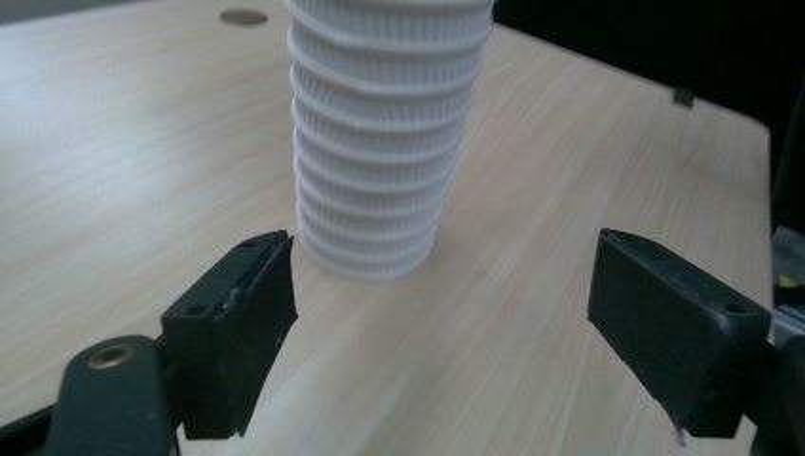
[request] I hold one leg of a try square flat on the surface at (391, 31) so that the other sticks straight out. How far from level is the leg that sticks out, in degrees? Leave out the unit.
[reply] 2
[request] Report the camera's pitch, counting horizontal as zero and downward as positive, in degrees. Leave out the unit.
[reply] 45
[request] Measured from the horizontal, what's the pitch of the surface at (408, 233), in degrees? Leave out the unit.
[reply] 89
